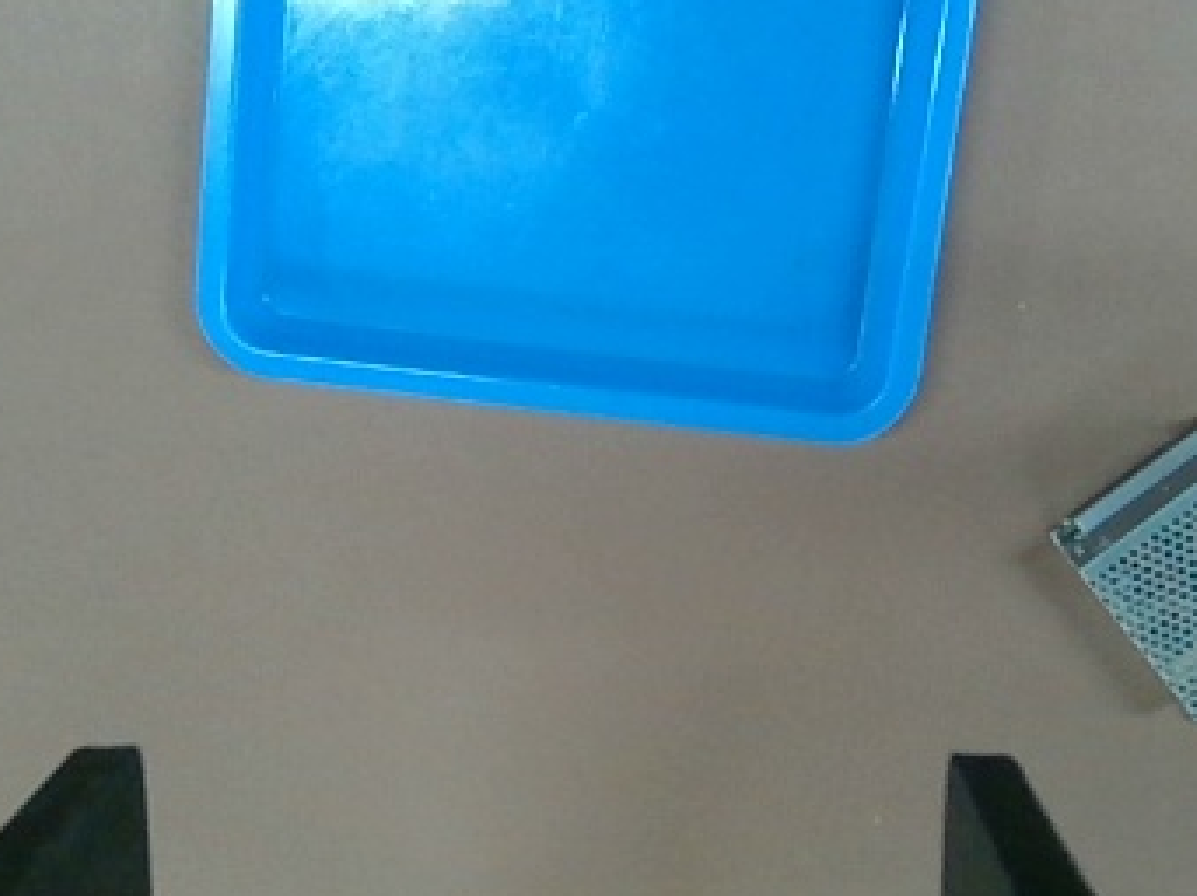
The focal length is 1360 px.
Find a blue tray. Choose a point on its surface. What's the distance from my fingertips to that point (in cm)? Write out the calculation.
Where the fingertips would meet: at (545, 829), depth ≈ 16.4 cm
Blue tray: at (586, 99), depth ≈ 62.9 cm
Ahead = object depth - fingertip depth = 62.9 - 16.4 = 46.5 cm
Right of the fingertips ≈ -1.0 cm
Down from the fingertips ≈ -16.2 cm
Distance = √(ahead² + right² + down²) = √(46.5² + (-1.0)² + (-16.2)²) = 49.3 cm
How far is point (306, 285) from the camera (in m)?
0.647
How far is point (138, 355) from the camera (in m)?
0.657
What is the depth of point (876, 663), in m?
0.679
